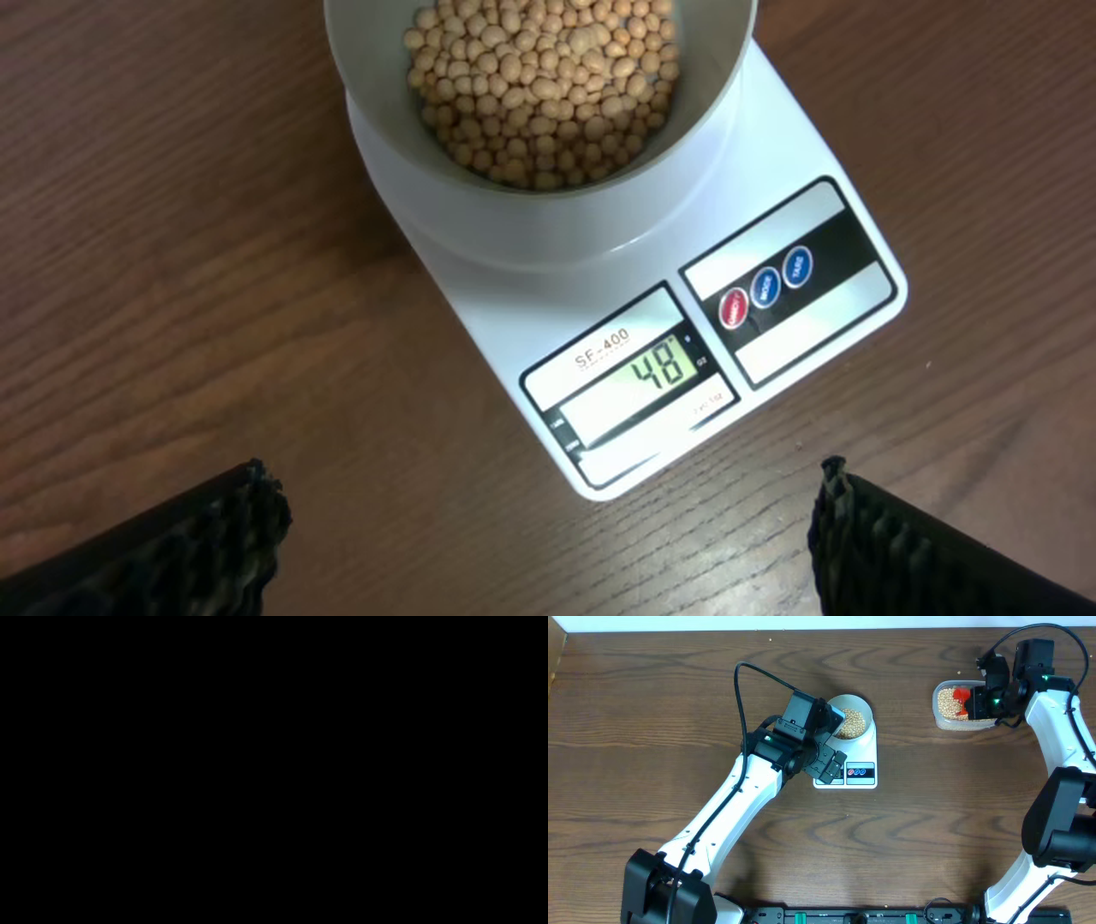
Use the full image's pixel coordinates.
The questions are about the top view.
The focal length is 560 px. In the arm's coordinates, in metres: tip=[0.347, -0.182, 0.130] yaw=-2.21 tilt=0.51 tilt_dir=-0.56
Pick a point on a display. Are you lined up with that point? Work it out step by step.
Display: at (637, 381)
Spot straight below the gripper: (561, 414)
Error right in the picture ~ 0.028 m
Error up in the picture ~ 0.012 m
Picture right, in the arm's axes = (cos(yaw), sin(yaw)) = (cos(-2.21), sin(-2.21)) = (-0.597, -0.803)
Picture up, in the arm's axes = (-sin(yaw), cos(yaw)) = (0.803, -0.597)
Move = error right * picture right + error up * picture up = 0.028 * (-0.597, -0.803) + 0.012 * (0.803, -0.597) = (-0.007, -0.030) m
Goal = tip + move = (0.347, -0.182) + (-0.007, -0.030) = (0.340, -0.212) m
Distance to move = sqrt((-0.007)**2 + (-0.030)**2) = 0.031 m
Lined up (within 0.02 m)? 0.031 >= 0.02, so no
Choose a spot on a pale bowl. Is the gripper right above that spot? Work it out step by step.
Pale bowl: at (548, 197)
Spot straight below the gripper: (561, 414)
Error right in the picture ~ -0.003 m
Error up in the picture ~ 0.066 m
Picture right, in the arm's axes = (cos(yaw), sin(yaw)) = (cos(-2.21), sin(-2.21)) = (-0.597, -0.803)
Picture up, in the arm's axes = (-sin(yaw), cos(yaw)) = (0.803, -0.597)
Move = error right * picture right + error up * picture up = -0.003 * (-0.597, -0.803) + 0.066 * (0.803, -0.597) = (0.055, -0.037) m
Goal = tip + move = (0.347, -0.182) + (0.055, -0.037) = (0.402, -0.219) m
Distance to move = sqrt(0.055**2 + (-0.037)**2) = 0.066 m
Lined up (within 0.02 m)? 0.066 >= 0.02, so no
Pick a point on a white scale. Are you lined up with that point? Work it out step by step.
White scale: at (780, 258)
Spot straight below the gripper: (561, 414)
Error right in the picture ~ 0.081 m
Error up in the picture ~ 0.060 m
Picture right, in the arm's axes = (cos(yaw), sin(yaw)) = (cos(-2.21), sin(-2.21)) = (-0.597, -0.803)
Picture up, in the arm's axes = (-sin(yaw), cos(yaw)) = (0.803, -0.597)
Move = error right * picture right + error up * picture up = 0.081 * (-0.597, -0.803) + 0.060 * (0.803, -0.597) = (0.000, -0.101) m
Goal = tip + move = (0.347, -0.182) + (0.000, -0.101) = (0.347, -0.283) m
Distance to move = sqrt(0.000**2 + (-0.101)**2) = 0.101 m
Lined up (within 0.02 m)? 0.101 >= 0.02, so no
